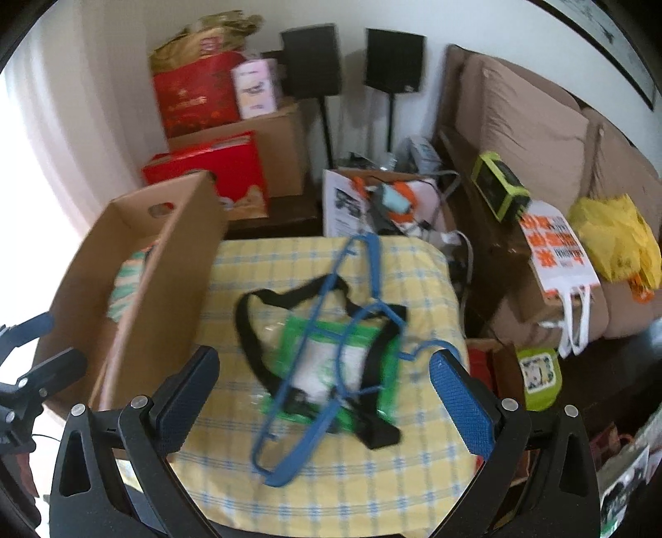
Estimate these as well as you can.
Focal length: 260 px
Question: Which is the more faraway one, point (461, 116) or point (422, 141)?
Answer: Point (422, 141).

Question: What's the straight distance from point (420, 114) over to point (420, 474)?
Answer: ~1128 millimeters.

Question: How much distance separates the camera from point (464, 183)?
Answer: ~539 millimeters.

Question: From this vantage point, how far off is point (420, 114)?
Answer: ~846 millimeters.

Question: Using depth, how far is point (461, 116) from point (452, 459)?
Answer: ~992 millimeters.

Question: Depth reading at point (329, 287)?
Answer: ~314 millimeters.

Question: Checking: how far is point (420, 474) from my camera right now?
Answer: ~187 millimeters.

